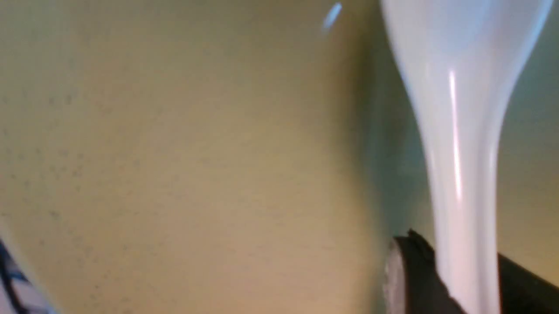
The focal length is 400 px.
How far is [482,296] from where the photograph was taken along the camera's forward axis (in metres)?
0.090

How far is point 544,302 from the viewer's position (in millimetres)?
82

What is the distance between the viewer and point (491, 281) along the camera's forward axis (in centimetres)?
9.0

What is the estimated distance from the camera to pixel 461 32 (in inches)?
5.90

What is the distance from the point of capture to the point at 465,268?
0.097 m

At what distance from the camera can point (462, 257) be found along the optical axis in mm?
99

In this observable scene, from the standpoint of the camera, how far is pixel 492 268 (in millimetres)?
93

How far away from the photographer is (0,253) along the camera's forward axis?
0.117 m

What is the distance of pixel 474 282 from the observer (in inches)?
3.69
